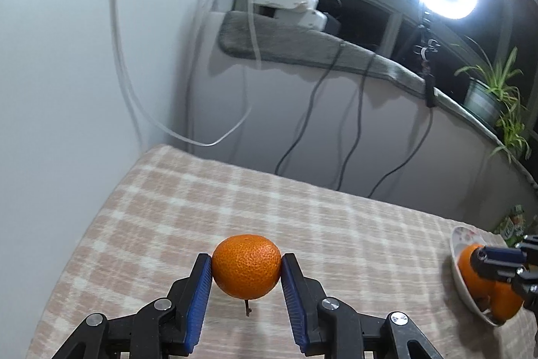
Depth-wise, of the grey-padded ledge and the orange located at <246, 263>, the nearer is the orange.
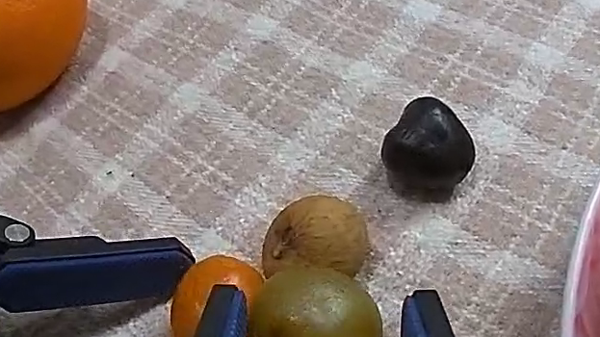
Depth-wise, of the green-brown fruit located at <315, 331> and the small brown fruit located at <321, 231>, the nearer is the green-brown fruit.
